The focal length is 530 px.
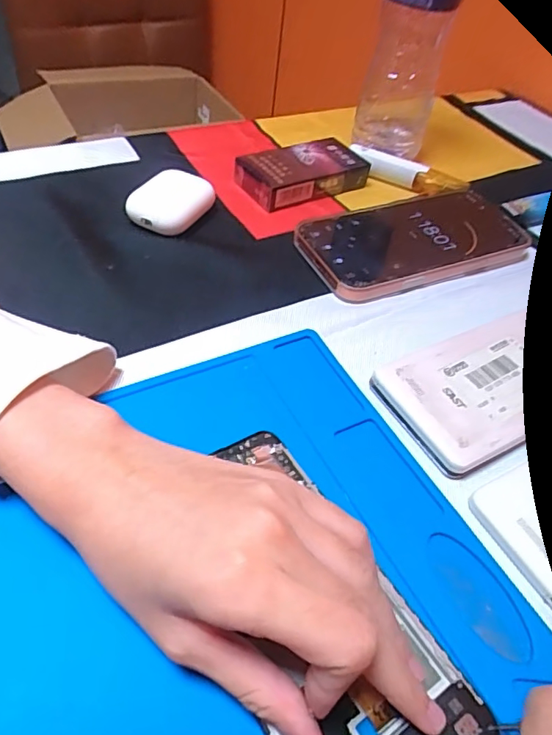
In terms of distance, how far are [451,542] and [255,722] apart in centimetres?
11.1

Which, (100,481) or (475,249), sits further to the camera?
(475,249)

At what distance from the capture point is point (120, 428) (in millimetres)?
215

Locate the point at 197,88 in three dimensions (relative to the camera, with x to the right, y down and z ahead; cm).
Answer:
(-15.3, -54.1, 103.5)

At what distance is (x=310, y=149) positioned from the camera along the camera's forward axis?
0.432 metres

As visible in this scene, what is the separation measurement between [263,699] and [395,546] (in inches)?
3.59

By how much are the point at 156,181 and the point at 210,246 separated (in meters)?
0.062

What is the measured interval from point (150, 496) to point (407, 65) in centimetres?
41.2

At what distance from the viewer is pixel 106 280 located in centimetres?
32.8

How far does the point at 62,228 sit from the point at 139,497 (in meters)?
0.241

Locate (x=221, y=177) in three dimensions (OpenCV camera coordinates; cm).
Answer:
(-4.4, -15.3, 43.0)

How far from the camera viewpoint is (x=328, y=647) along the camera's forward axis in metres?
0.151

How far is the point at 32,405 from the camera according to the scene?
211 millimetres

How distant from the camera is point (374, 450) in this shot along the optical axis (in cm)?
26.7

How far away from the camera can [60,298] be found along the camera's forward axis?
315mm

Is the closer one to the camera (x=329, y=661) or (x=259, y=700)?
(x=329, y=661)

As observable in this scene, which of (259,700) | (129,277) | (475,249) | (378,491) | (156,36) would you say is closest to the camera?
(259,700)

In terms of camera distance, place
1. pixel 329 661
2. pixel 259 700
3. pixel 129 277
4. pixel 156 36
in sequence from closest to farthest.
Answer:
pixel 329 661 < pixel 259 700 < pixel 129 277 < pixel 156 36

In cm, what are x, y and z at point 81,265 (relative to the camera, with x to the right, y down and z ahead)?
(-12.1, -6.3, 33.4)

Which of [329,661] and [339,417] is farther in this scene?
[339,417]

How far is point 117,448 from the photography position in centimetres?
20.6

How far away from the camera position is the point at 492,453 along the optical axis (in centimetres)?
26.3

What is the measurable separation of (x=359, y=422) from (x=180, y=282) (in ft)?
0.470
